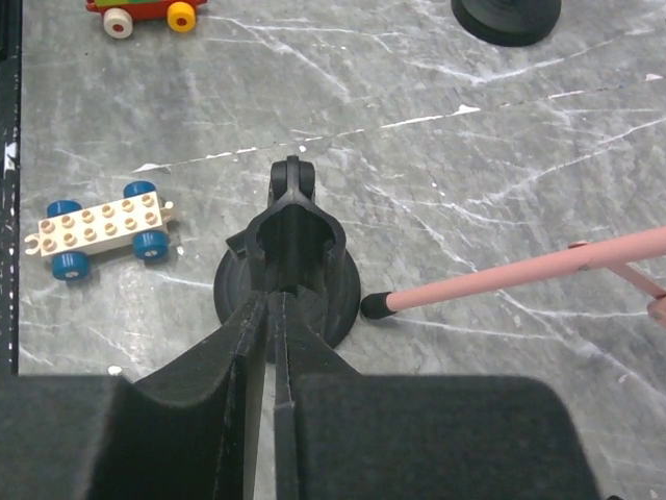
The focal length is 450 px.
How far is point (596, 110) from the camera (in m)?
0.429
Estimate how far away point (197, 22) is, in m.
0.470
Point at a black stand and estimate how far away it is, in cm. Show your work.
Position in the image: (510, 23)
Edges: (460, 23), (556, 23)
Size in the image = 556 - 460 = 96 px
Actual size ≈ 9.3 cm
Distance from the camera = focal length * actual size / size in the image = 450 * 9.3 / 96 = 43.6 cm
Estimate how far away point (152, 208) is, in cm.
35.9
